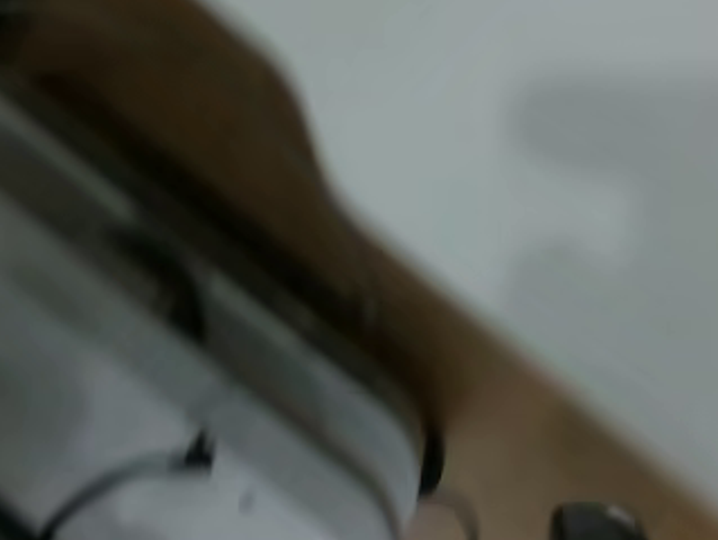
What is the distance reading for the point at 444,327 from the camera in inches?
19.22

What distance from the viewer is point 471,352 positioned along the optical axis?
1.615 feet

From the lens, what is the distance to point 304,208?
49.1cm

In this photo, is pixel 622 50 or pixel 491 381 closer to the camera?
pixel 622 50

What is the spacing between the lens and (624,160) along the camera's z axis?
447 mm

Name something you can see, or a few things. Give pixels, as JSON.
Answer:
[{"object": "clear plastic storage bin", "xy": [115, 417]}]

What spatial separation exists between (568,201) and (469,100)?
0.047m

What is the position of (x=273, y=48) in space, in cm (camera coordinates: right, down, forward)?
(-2.9, -7.5, 45.7)

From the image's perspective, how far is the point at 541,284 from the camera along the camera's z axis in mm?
457

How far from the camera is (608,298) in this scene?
0.454m

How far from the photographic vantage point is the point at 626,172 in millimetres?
447

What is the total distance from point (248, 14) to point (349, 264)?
0.097 m

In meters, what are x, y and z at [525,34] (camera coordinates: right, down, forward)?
(0.054, -0.077, 0.445)

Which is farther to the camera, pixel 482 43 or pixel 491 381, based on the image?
pixel 491 381

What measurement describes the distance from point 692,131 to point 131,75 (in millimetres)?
197

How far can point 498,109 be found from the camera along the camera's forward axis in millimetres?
450

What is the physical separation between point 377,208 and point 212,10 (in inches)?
3.42
